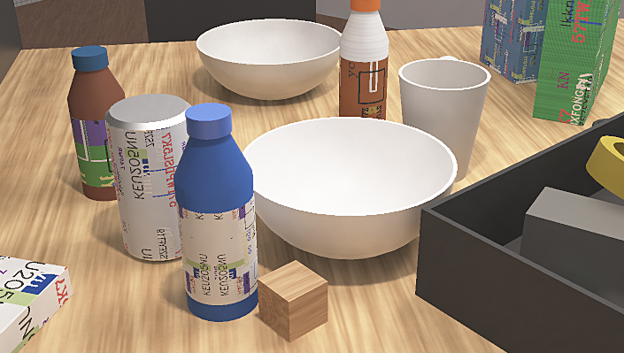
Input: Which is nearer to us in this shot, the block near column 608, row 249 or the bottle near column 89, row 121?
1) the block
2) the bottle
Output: 1)
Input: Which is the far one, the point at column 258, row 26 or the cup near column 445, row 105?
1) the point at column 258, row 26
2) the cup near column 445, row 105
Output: 1)
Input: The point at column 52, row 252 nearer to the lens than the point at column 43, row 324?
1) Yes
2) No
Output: 2)
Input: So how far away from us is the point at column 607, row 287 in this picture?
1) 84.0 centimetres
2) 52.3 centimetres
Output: 2)
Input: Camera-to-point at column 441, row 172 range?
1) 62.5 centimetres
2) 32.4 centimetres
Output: 1)
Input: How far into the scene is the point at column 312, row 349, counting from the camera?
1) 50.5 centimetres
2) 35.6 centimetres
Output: 1)
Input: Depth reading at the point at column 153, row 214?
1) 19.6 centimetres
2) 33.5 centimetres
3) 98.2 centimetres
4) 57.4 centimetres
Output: 4)
